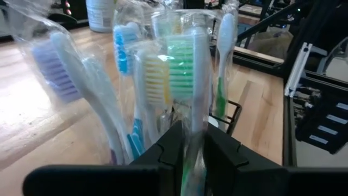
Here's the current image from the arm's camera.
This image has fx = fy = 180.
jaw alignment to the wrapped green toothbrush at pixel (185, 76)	Left 0.5 cm; up 3.7 cm
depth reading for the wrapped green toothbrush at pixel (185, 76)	8.2 cm
